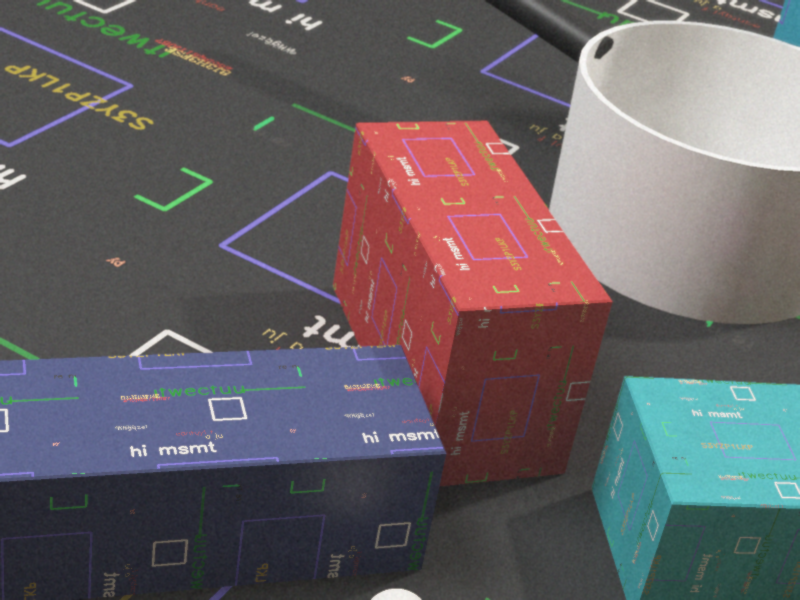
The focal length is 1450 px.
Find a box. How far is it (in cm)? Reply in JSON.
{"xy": [470, 294], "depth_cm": 57.8}
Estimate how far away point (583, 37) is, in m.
0.811
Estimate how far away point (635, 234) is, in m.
0.750
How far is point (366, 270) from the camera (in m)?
0.681
